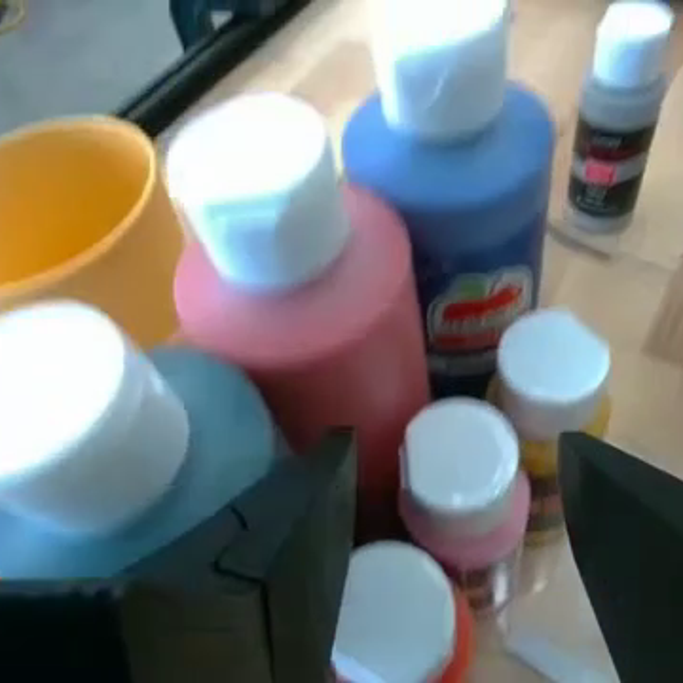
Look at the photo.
Starting at the middle of the photo, does the path to the white cap seen at <61, 427> head away from or towards the right border?
away from

If the camera turned away from the orange cup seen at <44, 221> by mistake, from which edge of the view would the orange cup leave, left or right?
left

Seen from the camera, in which direction would pushing the orange cup sideways never bring it nearer to the pink bottle seen at <293, 287>: right or left?
left

Sweeping your eyes left to right across the picture, which one do you see second, the white cap seen at <61, 427> or the pink bottle seen at <293, 287>?
the pink bottle

Rotating the picture 90 degrees counterclockwise, which would sit farther left, the orange cup or the blue bottle seen at <107, 439>?
the orange cup

